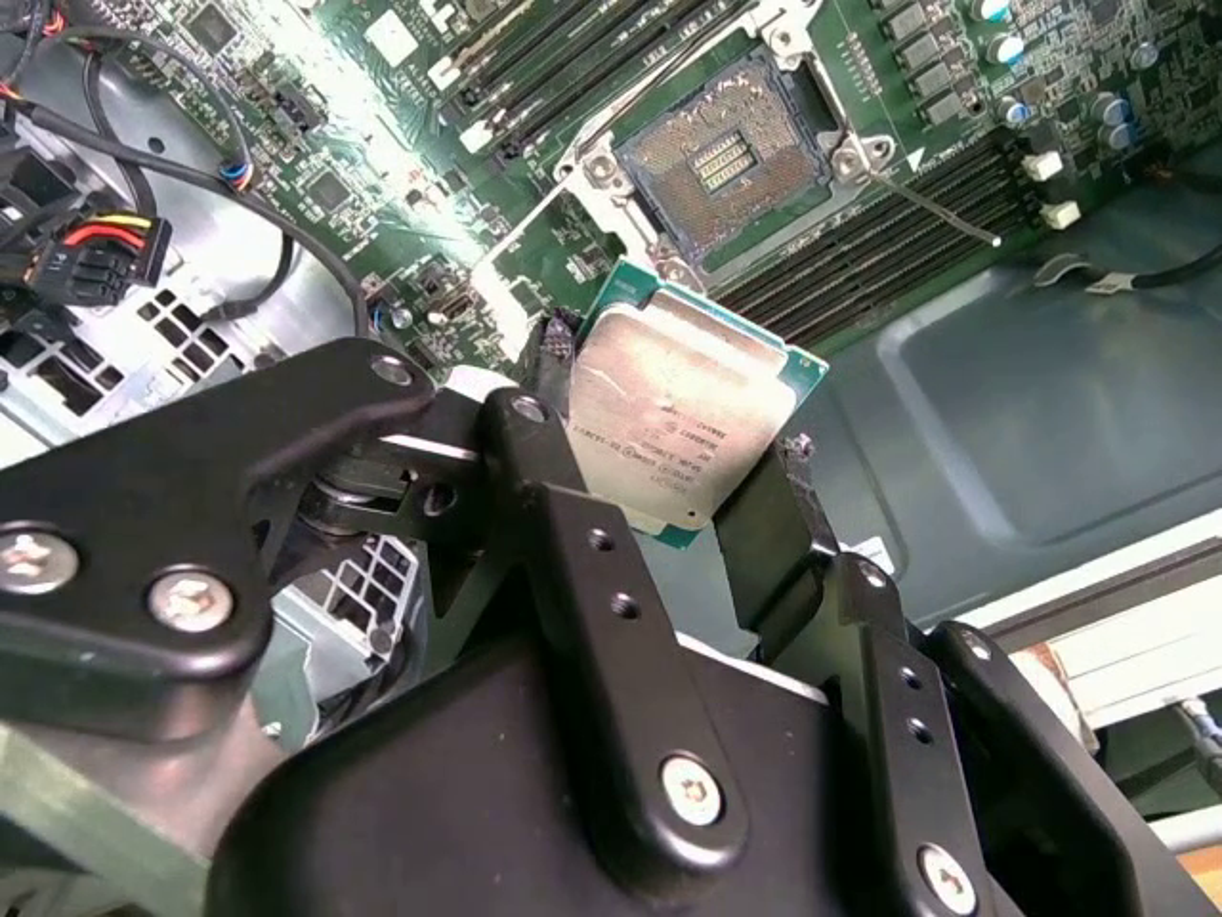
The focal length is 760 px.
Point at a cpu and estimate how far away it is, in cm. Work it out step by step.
Location: (682, 411)
Edges: (573, 359), (758, 458)
Size in the image = sqrt((758 - 573)**2 + (458 - 359)**2) = 210 px
Physical size ~ 4.3 cm
Depth = focal length * physical size / size in the image = 760 * 4.3 / 210 = 15.6 cm
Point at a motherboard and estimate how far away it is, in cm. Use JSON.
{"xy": [327, 113], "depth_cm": 25.6}
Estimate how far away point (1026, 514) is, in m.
0.204
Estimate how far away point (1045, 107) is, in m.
0.252
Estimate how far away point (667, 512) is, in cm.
16.1
